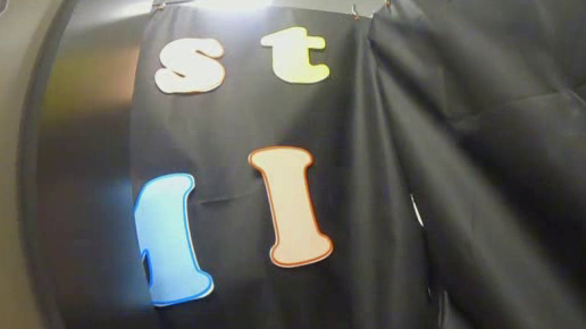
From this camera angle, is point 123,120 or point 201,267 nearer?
point 123,120

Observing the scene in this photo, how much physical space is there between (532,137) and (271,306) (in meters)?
0.653

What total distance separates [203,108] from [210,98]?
3.9cm

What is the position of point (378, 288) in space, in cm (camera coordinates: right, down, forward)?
(20.2, 34.6, 81.7)

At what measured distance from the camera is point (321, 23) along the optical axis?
1175 millimetres

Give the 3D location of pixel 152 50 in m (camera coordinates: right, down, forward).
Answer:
(-0.413, -0.368, 0.918)

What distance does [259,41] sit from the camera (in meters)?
1.057

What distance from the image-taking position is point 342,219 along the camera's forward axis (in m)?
0.881

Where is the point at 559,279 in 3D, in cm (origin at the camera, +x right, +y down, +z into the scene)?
(46.7, 22.2, 48.0)

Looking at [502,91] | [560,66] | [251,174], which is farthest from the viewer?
[251,174]

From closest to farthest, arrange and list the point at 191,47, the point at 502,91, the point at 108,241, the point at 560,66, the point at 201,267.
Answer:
the point at 108,241, the point at 560,66, the point at 502,91, the point at 201,267, the point at 191,47

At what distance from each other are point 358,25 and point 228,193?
0.829 m

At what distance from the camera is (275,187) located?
83.5 centimetres

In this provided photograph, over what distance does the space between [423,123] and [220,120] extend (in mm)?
505

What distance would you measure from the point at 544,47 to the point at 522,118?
166 millimetres

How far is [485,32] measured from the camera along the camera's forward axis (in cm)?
66.1

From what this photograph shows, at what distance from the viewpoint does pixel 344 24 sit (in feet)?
3.931

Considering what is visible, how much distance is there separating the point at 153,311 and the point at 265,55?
814 mm

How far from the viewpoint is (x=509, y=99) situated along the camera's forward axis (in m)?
0.596

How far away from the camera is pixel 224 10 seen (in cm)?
108.2

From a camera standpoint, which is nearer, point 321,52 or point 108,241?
point 108,241

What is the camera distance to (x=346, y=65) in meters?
1.100

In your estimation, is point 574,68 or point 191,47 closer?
point 574,68
